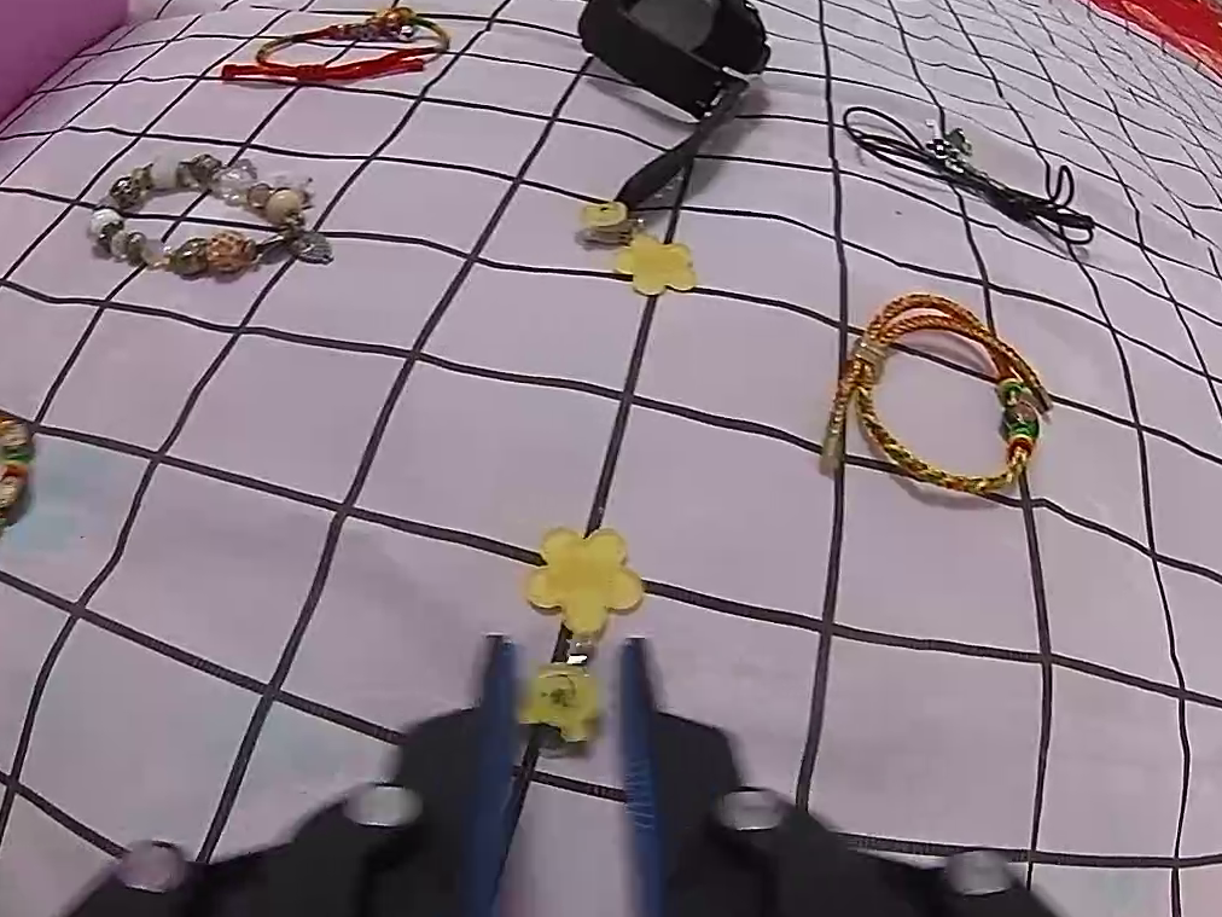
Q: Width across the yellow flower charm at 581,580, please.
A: That'd be about 0.020 meters.
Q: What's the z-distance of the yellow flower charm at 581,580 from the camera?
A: I'd say 0.130 meters.
